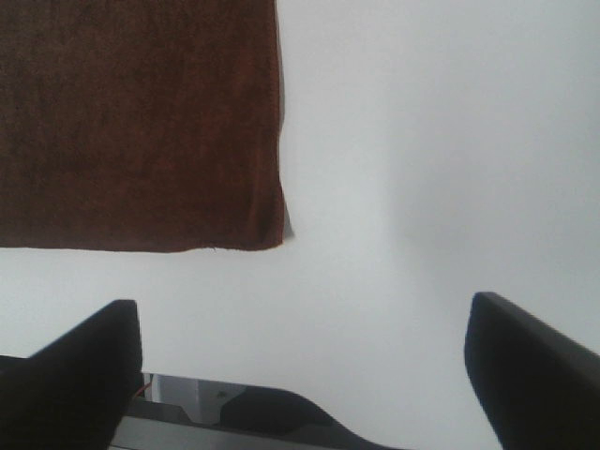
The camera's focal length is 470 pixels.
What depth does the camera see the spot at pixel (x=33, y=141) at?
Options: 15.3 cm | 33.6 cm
33.6 cm
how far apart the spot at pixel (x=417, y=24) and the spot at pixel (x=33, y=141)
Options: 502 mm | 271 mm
271 mm
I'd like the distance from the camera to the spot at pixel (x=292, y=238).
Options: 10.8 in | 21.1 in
10.8 in
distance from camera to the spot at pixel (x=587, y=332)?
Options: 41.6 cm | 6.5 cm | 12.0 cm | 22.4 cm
22.4 cm
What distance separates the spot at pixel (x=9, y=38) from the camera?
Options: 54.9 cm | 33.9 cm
33.9 cm
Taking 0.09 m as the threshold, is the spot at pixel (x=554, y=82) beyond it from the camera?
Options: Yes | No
Yes
